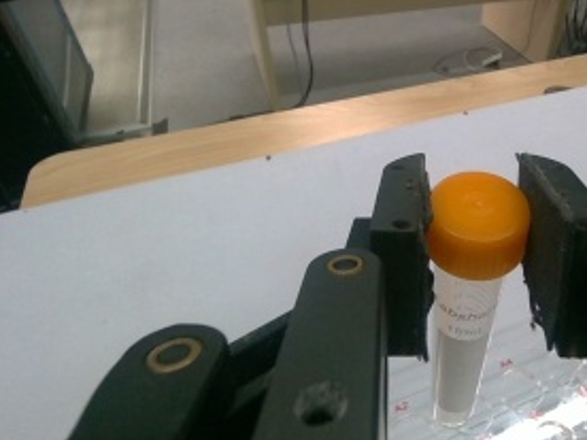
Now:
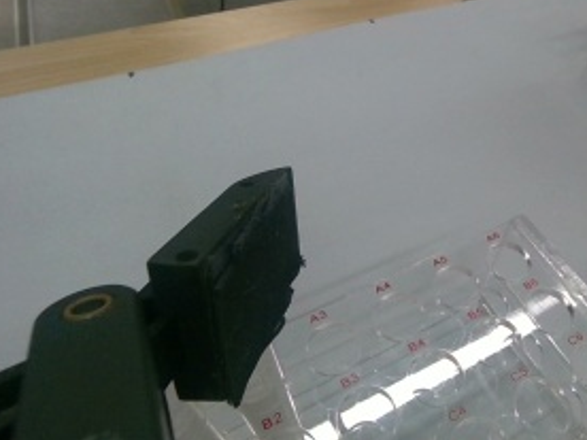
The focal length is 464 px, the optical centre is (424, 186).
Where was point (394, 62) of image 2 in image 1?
[487, 151]
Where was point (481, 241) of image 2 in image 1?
hidden
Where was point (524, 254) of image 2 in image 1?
out of view
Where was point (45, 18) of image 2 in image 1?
[162, 88]
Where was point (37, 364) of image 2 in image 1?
on the gripper
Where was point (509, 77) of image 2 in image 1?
out of view
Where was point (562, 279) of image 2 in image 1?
out of view
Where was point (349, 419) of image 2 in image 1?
out of view
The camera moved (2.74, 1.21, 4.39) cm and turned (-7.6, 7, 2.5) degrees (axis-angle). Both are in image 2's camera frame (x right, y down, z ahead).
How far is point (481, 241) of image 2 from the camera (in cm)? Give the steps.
Same point in image 1: hidden, so can't triangulate
Depth by eye ≈ 18.2 cm
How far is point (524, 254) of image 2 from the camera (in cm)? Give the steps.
Same point in image 1: out of view, so can't triangulate
Depth by eye ≈ 18.0 cm
